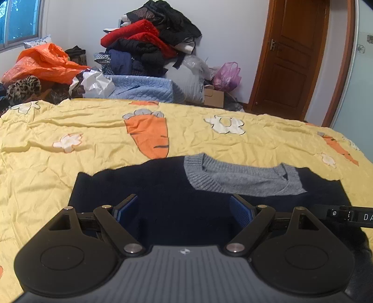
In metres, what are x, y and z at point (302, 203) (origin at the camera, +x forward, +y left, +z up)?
(0.197, -0.166, -0.067)

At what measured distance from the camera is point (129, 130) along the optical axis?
0.33 metres

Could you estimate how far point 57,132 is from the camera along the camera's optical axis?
29.7 cm

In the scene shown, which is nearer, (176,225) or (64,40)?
(176,225)

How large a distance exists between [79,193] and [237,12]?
2262 mm

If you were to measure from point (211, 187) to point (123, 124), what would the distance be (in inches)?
8.94

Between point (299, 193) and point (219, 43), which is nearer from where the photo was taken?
point (299, 193)

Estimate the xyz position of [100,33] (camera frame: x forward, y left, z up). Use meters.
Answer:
(1.686, 1.113, 1.614)

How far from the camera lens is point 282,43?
153.3 centimetres

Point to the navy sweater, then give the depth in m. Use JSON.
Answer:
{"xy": [162, 186], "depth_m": 0.219}

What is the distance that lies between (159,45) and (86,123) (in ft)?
4.21

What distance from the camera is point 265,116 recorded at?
0.49 meters

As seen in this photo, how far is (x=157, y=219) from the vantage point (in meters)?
0.17

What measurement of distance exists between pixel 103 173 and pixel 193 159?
0.442ft

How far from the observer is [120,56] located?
3.866ft

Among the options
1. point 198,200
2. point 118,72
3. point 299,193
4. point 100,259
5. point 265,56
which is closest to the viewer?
point 100,259

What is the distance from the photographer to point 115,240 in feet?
0.21

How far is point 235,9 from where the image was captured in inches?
56.39
